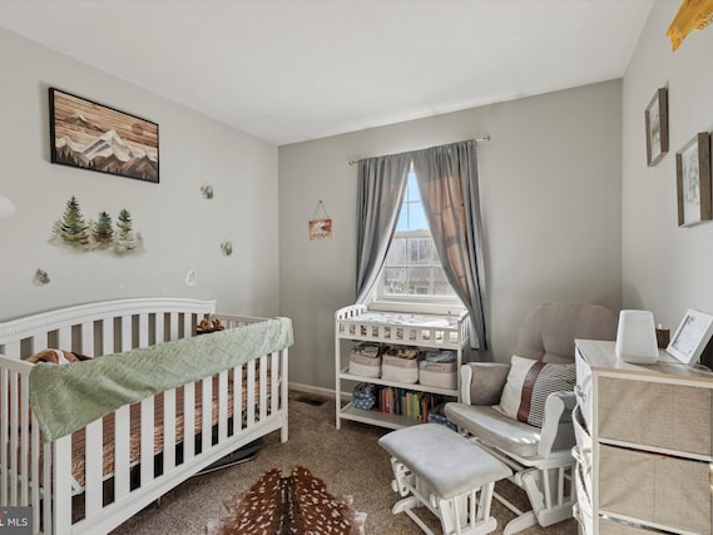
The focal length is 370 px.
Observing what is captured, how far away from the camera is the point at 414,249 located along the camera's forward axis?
3.09 meters

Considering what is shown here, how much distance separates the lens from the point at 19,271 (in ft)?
6.00

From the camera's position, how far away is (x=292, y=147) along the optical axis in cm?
350

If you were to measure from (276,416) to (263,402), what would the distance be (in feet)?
0.58

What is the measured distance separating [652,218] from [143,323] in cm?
290

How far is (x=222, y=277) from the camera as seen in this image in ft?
9.82

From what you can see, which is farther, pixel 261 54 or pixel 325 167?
pixel 325 167

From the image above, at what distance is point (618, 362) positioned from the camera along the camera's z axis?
126 cm

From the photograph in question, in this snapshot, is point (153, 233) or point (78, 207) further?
point (153, 233)

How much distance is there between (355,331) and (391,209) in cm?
102

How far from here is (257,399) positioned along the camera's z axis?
7.86 ft

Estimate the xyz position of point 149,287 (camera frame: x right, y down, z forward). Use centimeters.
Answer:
(-140, 14, 245)

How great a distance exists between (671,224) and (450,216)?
139cm

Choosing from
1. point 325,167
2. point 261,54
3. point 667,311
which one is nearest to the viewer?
point 667,311

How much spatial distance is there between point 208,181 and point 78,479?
2090 mm

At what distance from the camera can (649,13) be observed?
173 centimetres

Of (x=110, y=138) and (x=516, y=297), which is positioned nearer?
(x=110, y=138)

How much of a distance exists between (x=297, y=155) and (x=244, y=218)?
2.64 feet

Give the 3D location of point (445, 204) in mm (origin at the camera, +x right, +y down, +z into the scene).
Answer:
(666, -471, 2774)

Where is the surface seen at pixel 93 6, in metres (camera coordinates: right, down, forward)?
(-1.18, -1.17, 1.61)

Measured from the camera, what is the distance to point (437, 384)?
8.06ft

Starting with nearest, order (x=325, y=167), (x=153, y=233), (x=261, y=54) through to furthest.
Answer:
(x=261, y=54) → (x=153, y=233) → (x=325, y=167)

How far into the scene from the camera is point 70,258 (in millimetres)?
2036
